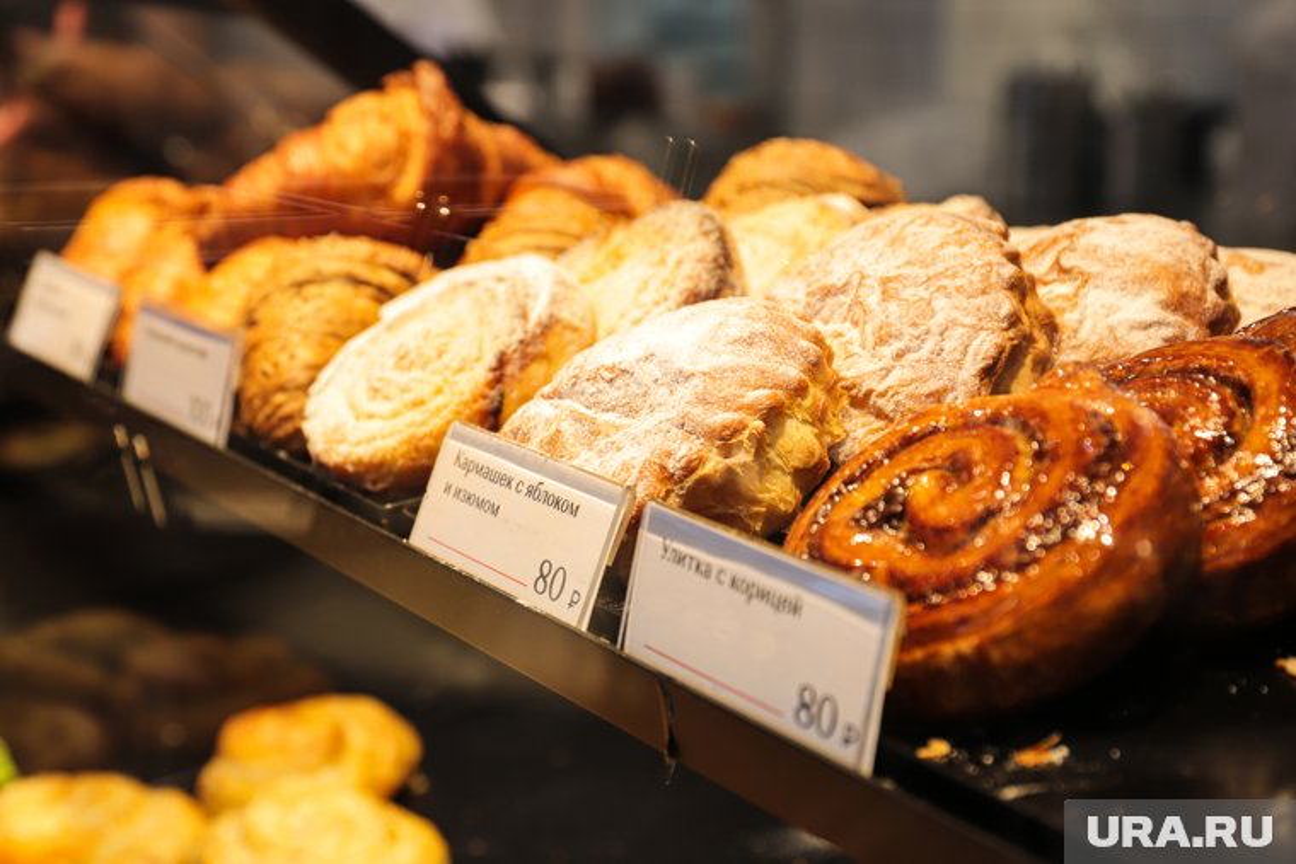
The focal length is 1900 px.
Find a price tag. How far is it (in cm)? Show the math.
Position in the image: (764, 634)
Endpoints: (635, 556), (880, 706)
Apparent span = √((880 − 635)² + (706 − 556)²) = 287 px
Real span ≈ 7.3 cm
Distance = focal length × real span ÷ apparent span = 1900 × 7.3 ÷ 287 = 48.3 cm
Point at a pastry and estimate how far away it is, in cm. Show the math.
Position in the image: (1012, 539)
Endpoints: (793, 552), (1189, 488)
Apparent span = √((1189 − 793)² + (552 − 488)²) = 401 px
Real span ≈ 10.2 cm
Distance = focal length × real span ÷ apparent span = 1900 × 10.2 ÷ 401 = 48.3 cm
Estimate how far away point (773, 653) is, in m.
0.480
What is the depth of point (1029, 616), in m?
0.473
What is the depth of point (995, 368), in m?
0.573
